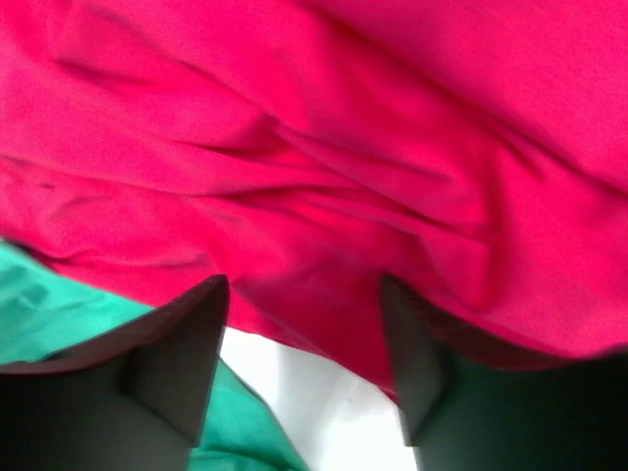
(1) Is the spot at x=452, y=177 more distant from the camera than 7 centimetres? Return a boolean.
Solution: true
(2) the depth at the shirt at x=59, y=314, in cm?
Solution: I'd estimate 23.3 centimetres.
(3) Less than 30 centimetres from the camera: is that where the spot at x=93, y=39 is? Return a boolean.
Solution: true
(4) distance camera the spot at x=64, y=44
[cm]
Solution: Estimated at 14.0 centimetres.
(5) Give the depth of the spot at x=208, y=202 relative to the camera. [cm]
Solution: Approximately 15.3 centimetres.
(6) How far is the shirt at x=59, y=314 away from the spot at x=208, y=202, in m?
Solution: Around 0.153 metres, point to point.
